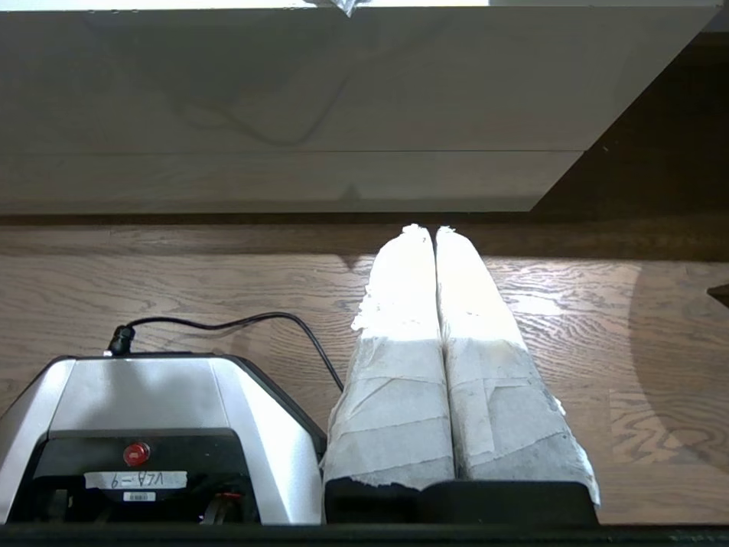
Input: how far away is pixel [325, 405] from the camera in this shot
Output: Roughly 0.871m from the viewpoint.
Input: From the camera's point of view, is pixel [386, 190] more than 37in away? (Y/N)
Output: N
